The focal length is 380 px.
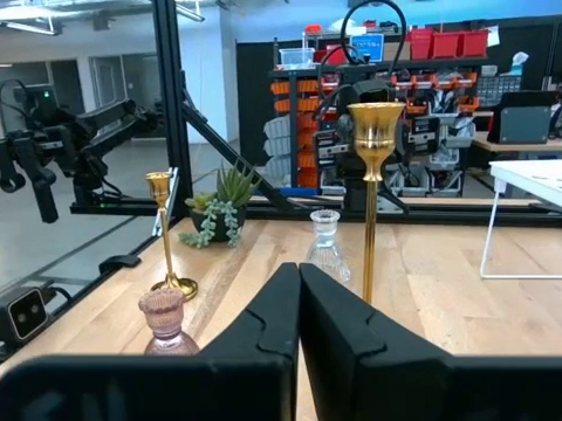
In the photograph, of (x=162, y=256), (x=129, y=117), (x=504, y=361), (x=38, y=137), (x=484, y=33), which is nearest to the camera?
(x=504, y=361)

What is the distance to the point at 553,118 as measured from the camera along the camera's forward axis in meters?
2.158

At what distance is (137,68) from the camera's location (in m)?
4.591

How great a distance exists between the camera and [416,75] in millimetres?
2195

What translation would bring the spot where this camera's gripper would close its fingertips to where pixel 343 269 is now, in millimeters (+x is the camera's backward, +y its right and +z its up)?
(-432, 84, -65)

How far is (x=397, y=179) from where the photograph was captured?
91.98 inches

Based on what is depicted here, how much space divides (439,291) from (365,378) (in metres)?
0.482

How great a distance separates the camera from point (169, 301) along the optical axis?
12.16 inches

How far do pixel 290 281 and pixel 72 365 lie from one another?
0.061 meters

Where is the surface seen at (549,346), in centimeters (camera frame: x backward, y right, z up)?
(-38.5, 26.4, -13.5)

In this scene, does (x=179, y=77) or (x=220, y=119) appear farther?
(x=220, y=119)

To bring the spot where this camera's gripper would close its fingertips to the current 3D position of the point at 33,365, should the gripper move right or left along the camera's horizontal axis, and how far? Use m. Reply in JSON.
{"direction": "left", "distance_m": 0.027}

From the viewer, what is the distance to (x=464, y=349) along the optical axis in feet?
1.260

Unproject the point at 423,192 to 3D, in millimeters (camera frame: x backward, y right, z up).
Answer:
(-2287, 836, 107)

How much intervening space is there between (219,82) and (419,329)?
4989mm

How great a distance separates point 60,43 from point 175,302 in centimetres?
535.6

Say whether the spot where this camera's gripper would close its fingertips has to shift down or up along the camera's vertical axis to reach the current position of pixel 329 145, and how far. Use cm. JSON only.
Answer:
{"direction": "up", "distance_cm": 11.5}

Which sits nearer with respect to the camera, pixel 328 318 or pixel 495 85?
pixel 328 318

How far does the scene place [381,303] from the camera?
0.466 metres

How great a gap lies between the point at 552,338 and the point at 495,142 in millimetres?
2016

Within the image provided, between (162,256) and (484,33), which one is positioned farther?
(484,33)

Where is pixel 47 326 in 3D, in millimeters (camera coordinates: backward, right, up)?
(-425, -275, -137)

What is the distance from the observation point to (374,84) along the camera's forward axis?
56.4 centimetres

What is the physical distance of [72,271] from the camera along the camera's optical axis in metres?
2.531

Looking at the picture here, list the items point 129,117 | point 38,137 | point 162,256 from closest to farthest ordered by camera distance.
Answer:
point 162,256 → point 38,137 → point 129,117

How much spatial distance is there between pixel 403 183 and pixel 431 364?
2.405 meters

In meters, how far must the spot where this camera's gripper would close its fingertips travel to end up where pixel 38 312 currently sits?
0.424
